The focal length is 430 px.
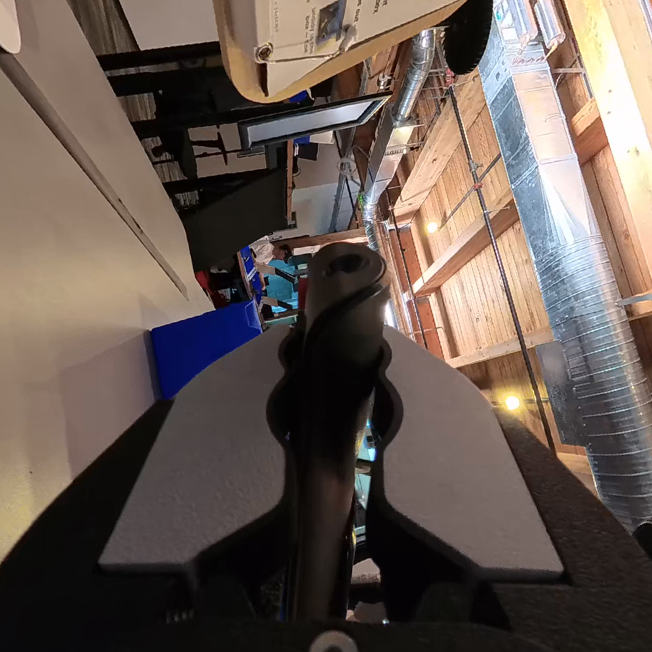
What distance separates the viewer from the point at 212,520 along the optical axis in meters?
0.067

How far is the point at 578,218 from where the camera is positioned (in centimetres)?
256.1

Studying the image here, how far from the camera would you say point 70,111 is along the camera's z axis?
13.53 inches

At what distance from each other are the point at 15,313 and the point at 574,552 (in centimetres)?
22.8

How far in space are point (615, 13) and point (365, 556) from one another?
124.60 inches

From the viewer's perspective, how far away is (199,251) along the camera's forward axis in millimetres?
1542

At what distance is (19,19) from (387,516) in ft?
1.209

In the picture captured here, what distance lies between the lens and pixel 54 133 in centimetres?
30.5

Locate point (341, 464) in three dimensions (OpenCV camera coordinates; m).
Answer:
(0.005, 0.040, 0.118)

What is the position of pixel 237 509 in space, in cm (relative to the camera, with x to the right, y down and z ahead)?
(-1.4, 3.0, 6.9)

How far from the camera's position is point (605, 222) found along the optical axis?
329.5cm

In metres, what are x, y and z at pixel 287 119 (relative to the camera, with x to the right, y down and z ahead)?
(-0.075, -0.401, 0.887)

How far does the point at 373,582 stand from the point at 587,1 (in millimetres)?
3287

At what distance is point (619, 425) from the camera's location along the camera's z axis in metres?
2.365

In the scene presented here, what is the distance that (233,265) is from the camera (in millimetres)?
4800

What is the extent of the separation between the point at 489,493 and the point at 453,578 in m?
0.017

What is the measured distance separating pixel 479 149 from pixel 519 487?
5329mm

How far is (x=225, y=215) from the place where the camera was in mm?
1426
